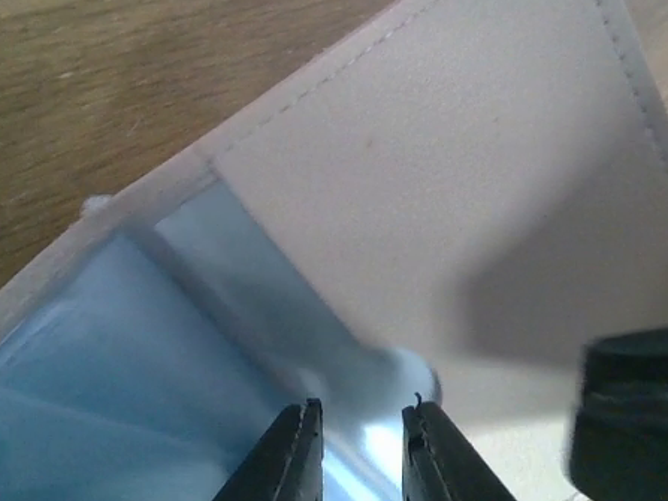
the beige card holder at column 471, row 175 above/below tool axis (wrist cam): 4.2cm up
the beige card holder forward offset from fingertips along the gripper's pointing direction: 0.9cm
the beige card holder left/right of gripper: right
